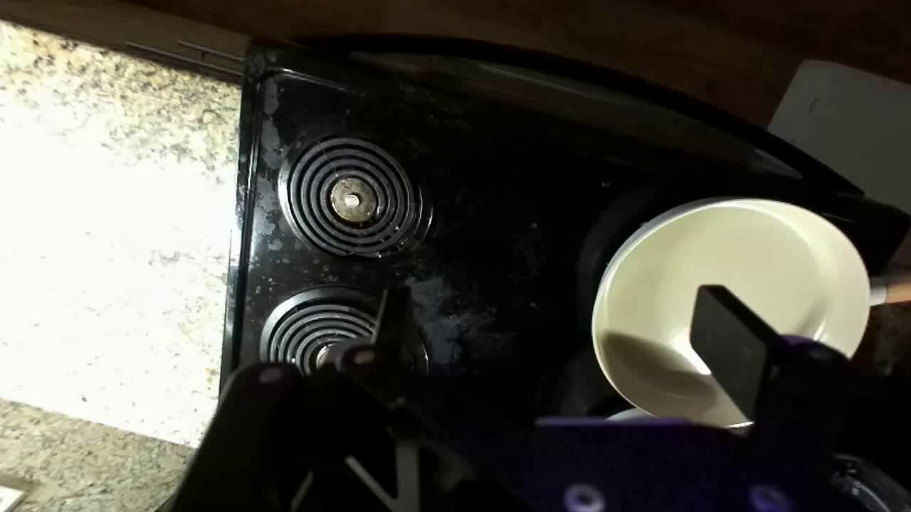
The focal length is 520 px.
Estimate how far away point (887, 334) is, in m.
0.68
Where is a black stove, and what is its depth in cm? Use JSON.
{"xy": [431, 183], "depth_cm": 60.0}
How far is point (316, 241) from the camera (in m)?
0.64
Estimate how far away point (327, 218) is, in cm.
62.3
